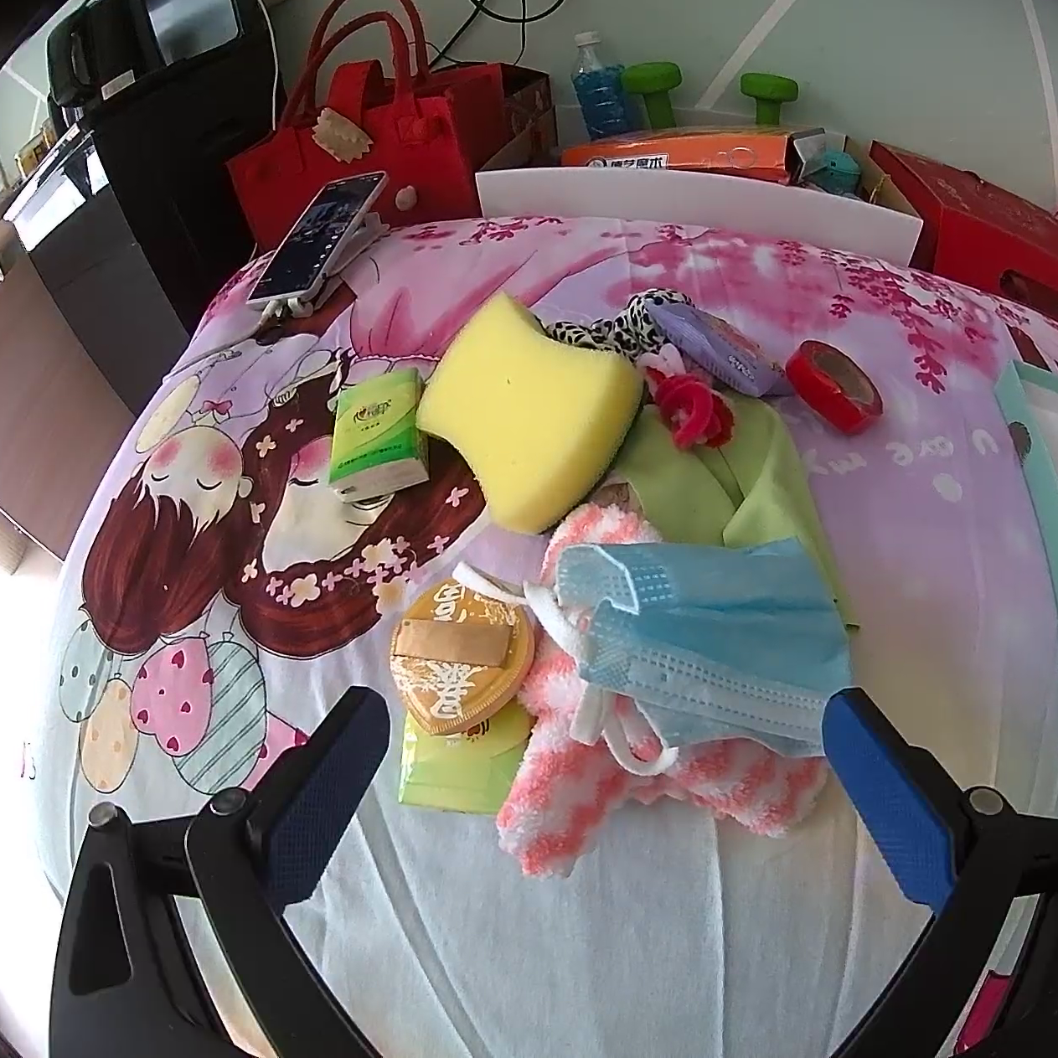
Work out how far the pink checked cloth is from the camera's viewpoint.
About 13.6 cm.

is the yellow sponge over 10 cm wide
No.

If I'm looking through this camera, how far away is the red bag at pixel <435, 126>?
About 32.5 cm.

